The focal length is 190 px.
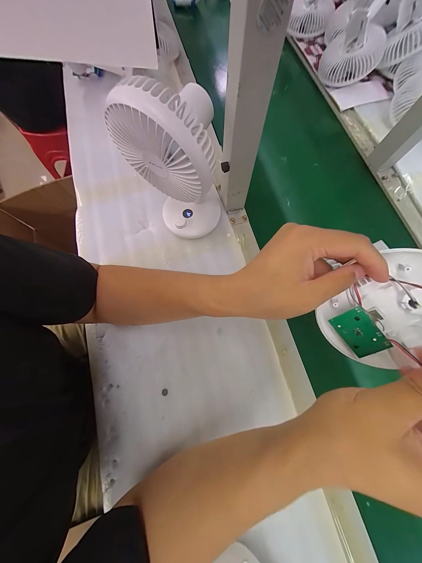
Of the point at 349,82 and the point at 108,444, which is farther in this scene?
the point at 349,82

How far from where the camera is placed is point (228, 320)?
31.1cm

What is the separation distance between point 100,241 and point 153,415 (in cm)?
34.5

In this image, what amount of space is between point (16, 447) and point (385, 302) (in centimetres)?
61.3

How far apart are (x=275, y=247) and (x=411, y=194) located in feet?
1.42

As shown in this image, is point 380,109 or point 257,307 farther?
point 380,109

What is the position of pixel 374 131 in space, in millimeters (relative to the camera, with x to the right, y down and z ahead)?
(360, -330, 419)

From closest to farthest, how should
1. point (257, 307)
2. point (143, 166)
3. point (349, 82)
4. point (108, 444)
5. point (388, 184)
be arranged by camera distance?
point (257, 307), point (143, 166), point (108, 444), point (388, 184), point (349, 82)

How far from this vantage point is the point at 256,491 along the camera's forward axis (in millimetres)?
158

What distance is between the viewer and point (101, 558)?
0.561 ft

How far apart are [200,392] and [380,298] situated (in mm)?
266

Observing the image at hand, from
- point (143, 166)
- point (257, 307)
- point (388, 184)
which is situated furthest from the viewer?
point (388, 184)

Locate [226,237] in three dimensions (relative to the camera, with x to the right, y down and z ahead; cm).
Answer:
(3.0, -8.5, 37.0)

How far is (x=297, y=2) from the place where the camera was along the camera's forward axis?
1.484 ft

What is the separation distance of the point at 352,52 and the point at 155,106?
55.4 cm

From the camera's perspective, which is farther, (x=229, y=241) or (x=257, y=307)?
(x=229, y=241)

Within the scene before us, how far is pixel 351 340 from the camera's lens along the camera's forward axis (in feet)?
0.58

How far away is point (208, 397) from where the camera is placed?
29.7cm

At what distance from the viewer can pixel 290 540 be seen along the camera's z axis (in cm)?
26.1

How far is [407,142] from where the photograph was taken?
343 millimetres

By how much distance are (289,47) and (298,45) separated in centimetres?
4.1

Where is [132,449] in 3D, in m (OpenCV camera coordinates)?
(-0.116, 0.249, 0.282)

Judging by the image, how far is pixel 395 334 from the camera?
17.3 cm
